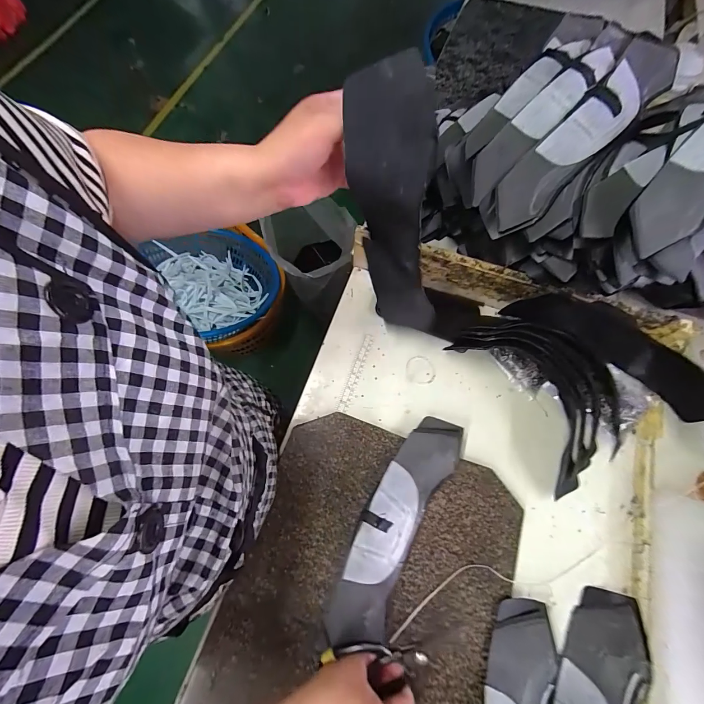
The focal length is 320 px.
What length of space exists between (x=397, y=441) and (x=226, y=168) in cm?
38.9

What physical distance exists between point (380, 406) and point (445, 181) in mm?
361

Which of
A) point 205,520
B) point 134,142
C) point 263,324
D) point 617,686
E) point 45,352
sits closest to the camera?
point 45,352

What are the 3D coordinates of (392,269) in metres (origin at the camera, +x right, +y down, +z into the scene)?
(0.050, -0.102, 0.395)

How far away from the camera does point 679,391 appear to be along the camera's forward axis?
441mm

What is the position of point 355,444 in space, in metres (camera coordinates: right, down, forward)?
(0.005, 0.136, 0.469)

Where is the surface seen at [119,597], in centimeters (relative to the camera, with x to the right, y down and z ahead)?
(-12.4, 13.0, 17.0)

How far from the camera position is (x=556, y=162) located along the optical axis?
0.422 metres

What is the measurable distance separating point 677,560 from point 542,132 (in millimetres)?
590

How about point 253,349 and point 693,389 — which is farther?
point 253,349

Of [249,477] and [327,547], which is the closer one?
[249,477]

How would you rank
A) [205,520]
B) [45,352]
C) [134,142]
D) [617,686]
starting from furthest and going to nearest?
1. [617,686]
2. [134,142]
3. [205,520]
4. [45,352]

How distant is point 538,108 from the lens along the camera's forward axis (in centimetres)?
40.1

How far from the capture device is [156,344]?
8.14 inches

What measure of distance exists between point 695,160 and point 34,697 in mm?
667

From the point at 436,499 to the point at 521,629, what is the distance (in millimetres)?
166

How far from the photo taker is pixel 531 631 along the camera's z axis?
386 mm

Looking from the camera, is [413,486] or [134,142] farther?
[413,486]

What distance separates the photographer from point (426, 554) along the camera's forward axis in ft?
1.380

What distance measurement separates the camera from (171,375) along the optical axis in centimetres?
21.3

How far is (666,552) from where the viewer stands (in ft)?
1.419

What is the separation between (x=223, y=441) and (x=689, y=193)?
21.85 inches

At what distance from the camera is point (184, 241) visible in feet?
4.121
